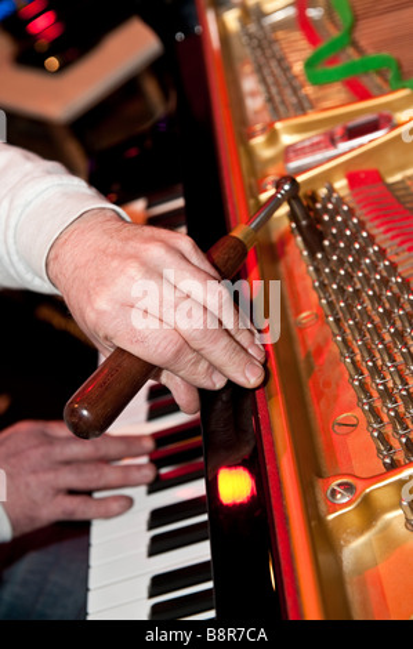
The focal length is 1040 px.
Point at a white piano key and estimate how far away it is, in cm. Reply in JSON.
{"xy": [134, 597], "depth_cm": 128.8}
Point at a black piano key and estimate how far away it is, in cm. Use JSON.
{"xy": [183, 606], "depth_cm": 123.5}
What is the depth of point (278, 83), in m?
1.623
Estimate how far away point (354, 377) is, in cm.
115.9
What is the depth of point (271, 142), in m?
1.505
